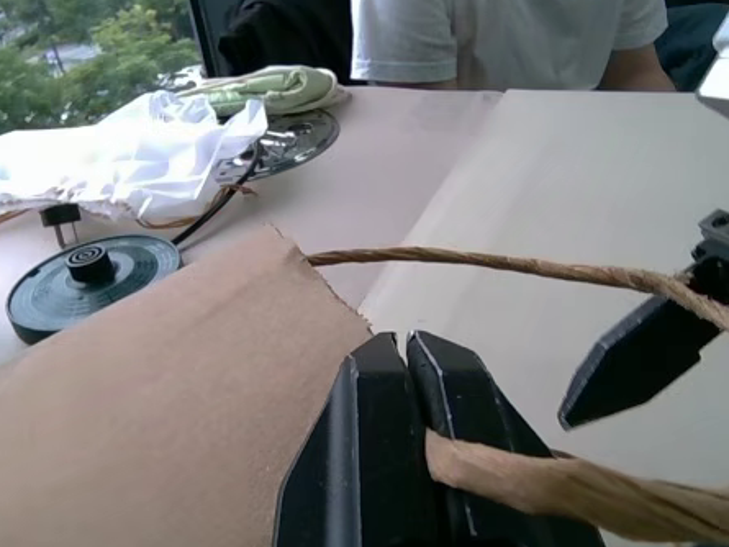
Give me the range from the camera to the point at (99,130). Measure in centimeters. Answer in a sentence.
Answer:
The point at (99,130) lies at roughly 63 cm from the camera.
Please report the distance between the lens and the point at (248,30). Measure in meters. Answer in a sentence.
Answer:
The range from the camera to the point at (248,30) is 0.90 m.
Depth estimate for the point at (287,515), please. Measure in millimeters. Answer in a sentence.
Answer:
The camera sees the point at (287,515) at a depth of 61 mm.
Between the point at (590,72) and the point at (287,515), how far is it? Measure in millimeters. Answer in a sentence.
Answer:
The estimated distance from the point at (590,72) to the point at (287,515) is 974 mm.
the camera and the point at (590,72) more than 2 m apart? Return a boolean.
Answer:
false
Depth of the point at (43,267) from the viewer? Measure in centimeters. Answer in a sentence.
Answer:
The z-distance from the camera to the point at (43,267) is 46 cm.
